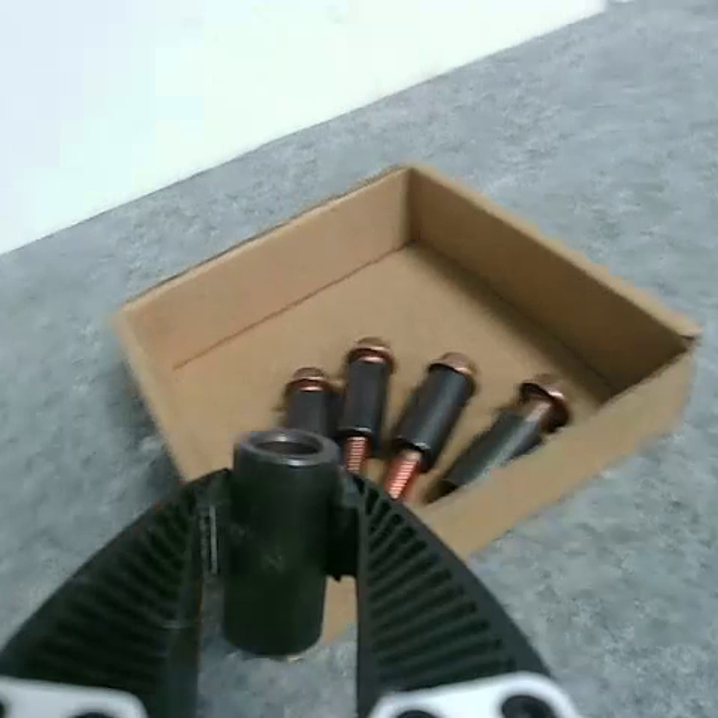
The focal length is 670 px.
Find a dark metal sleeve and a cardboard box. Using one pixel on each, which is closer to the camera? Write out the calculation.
Dark metal sleeve: pixel (284, 479), depth ≈ 11.5 cm
Cardboard box: pixel (410, 261), depth ≈ 31.5 cm
Compare the depths: 11.5 < 31.5
Answer: dark metal sleeve
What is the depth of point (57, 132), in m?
0.408
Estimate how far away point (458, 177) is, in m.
0.366
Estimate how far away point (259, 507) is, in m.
0.117
